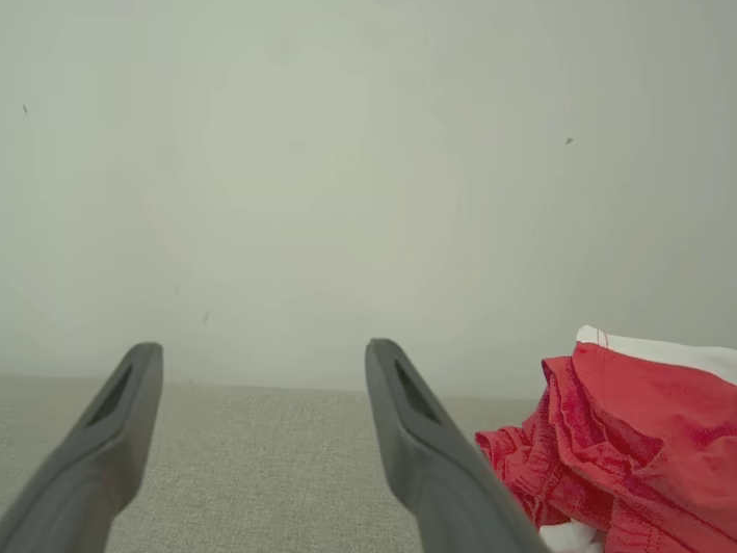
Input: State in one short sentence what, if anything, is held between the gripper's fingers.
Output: The gripper is not holding anything.
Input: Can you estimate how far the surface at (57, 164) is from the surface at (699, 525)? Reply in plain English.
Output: 64 cm or so.
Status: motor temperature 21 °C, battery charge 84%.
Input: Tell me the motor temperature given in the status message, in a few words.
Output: 21 °C
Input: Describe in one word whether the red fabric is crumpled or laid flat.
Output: Crumpled
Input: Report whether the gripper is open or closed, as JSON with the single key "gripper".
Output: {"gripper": "open"}
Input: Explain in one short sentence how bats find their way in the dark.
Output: Many bats make high-pitched calls and listen for the echoes to find their way.
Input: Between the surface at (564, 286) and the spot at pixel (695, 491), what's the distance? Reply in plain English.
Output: Straight line: 40 cm.
